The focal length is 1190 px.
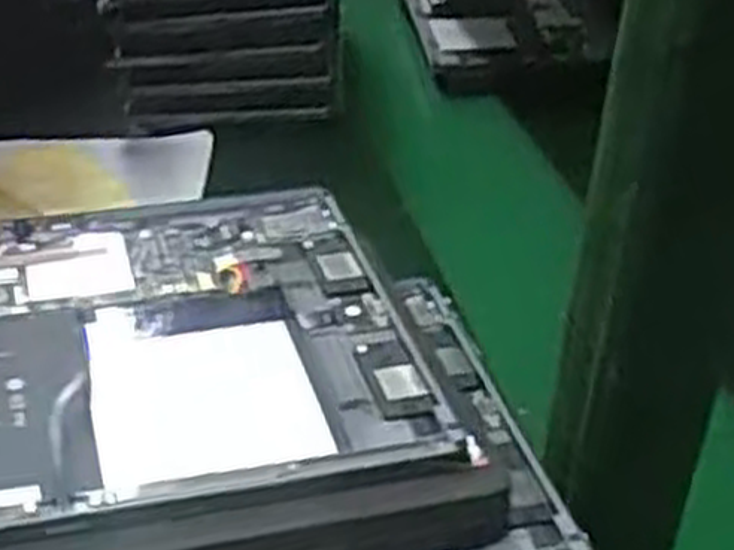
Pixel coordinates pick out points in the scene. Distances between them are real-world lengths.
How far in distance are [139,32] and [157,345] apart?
1.925ft

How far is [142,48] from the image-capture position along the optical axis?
0.961m

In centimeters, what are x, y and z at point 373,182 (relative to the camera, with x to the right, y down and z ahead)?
(0.5, -8.1, 104.2)

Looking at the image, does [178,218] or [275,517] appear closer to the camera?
[275,517]

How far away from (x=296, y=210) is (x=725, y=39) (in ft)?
0.634

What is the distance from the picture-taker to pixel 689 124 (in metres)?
0.381

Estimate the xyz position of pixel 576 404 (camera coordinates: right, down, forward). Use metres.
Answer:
(0.079, 0.049, 0.457)

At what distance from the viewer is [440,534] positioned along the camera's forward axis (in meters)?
0.370

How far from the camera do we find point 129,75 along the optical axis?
966 mm

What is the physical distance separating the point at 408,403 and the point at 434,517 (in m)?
0.044

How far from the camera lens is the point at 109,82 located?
3.156 feet

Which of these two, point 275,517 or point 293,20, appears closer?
point 275,517

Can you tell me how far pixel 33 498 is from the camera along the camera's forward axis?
0.348m

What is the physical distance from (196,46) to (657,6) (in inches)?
25.10

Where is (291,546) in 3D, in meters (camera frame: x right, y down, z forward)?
(-0.023, 0.081, 0.351)

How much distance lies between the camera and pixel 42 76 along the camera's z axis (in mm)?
1002

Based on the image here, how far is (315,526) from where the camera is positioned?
35.4cm

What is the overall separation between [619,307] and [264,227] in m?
0.147

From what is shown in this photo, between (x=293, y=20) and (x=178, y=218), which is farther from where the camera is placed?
(x=293, y=20)

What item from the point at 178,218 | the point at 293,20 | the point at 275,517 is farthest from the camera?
the point at 293,20

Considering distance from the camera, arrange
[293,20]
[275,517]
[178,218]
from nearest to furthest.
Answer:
[275,517], [178,218], [293,20]

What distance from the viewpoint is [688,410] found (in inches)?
18.22

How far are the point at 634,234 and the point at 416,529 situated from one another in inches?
4.95
